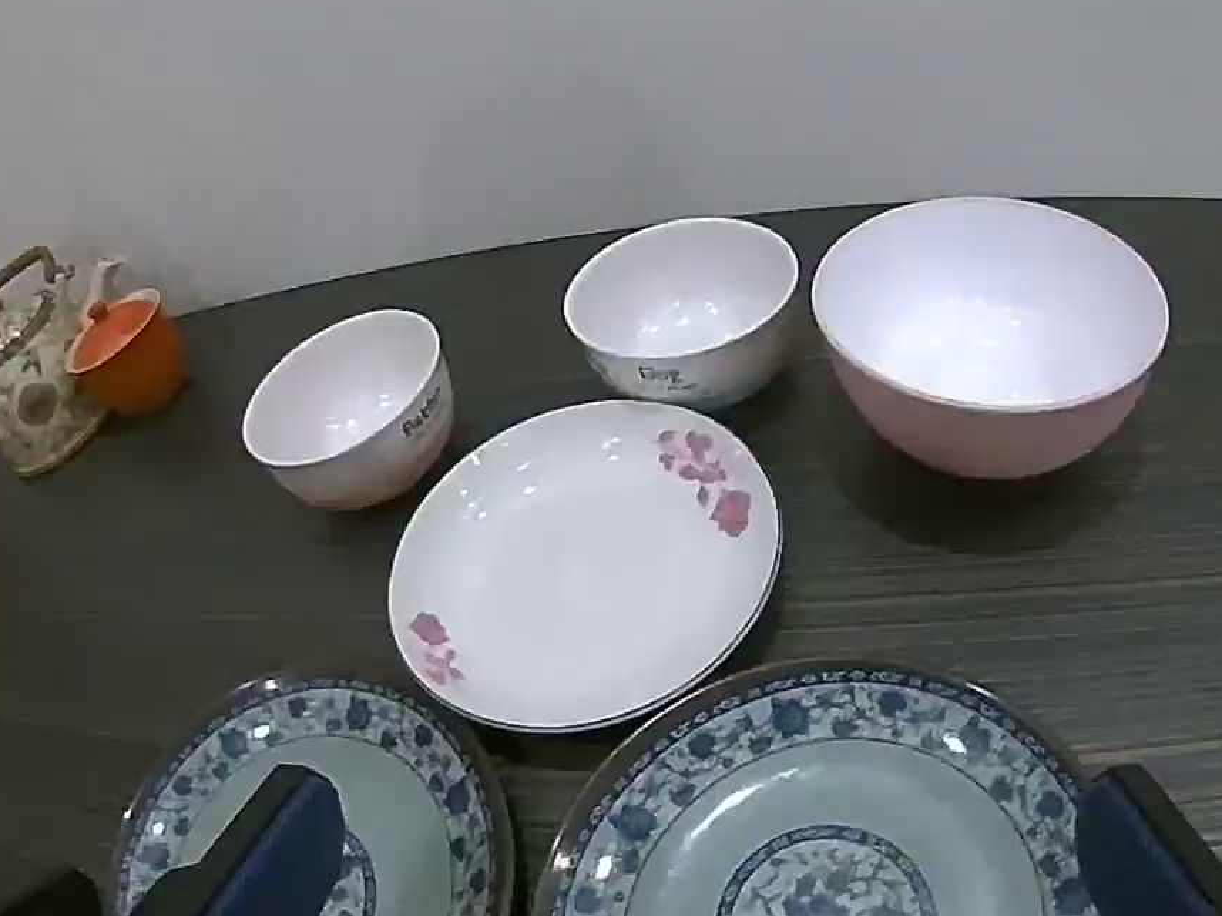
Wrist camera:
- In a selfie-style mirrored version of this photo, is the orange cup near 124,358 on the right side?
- yes
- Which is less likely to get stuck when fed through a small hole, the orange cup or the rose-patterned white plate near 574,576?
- the orange cup
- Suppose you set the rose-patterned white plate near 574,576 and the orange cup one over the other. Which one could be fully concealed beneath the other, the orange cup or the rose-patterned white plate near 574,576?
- the orange cup
